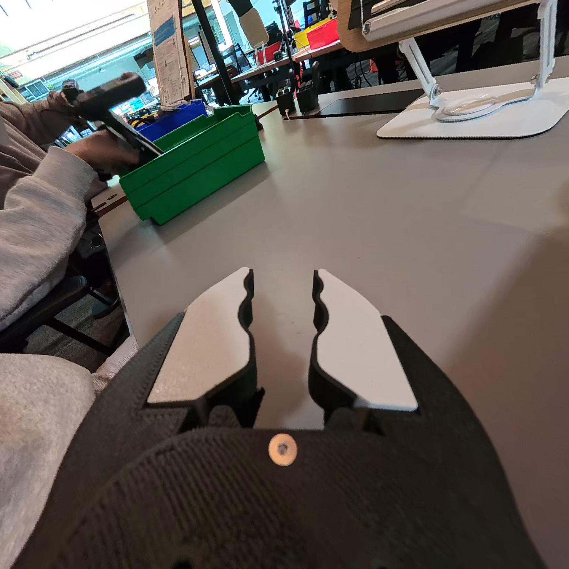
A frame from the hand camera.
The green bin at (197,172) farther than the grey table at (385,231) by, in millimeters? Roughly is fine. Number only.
199
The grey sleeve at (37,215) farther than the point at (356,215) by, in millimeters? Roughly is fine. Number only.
83
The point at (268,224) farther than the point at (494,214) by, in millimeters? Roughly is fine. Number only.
123
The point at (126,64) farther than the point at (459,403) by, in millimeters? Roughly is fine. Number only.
4616
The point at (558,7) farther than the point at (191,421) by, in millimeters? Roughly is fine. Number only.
1242
